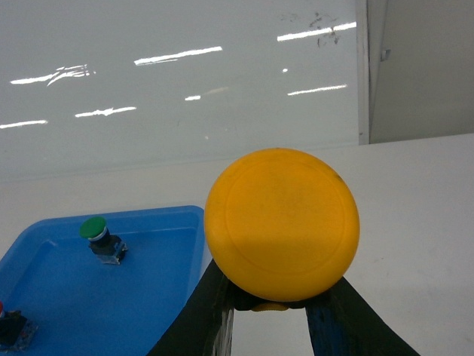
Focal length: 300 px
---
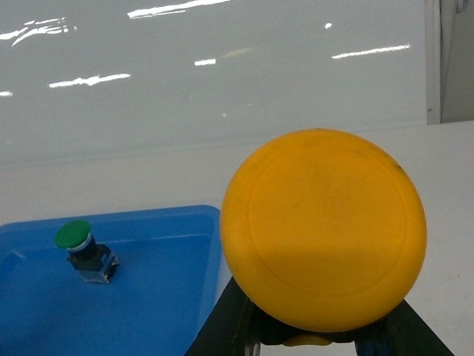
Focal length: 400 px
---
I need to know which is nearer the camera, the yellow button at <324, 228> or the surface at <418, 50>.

The yellow button at <324, 228>.

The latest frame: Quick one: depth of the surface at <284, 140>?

Approx. 7.6 cm.

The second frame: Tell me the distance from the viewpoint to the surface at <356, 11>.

Approx. 54.8 cm.

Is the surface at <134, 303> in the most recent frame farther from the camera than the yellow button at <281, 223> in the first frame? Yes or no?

Yes.

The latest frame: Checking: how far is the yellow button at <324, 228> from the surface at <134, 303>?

Approx. 41.0 cm.

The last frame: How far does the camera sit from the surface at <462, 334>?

Approx. 34.3 cm.

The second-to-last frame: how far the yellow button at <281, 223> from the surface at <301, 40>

Approx. 56.5 cm.

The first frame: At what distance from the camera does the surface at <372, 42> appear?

Approx. 53.9 cm.

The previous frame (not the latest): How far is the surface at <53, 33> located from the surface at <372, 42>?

Approx. 60.8 cm.

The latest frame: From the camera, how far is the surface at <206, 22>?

Approx. 58.8 cm.

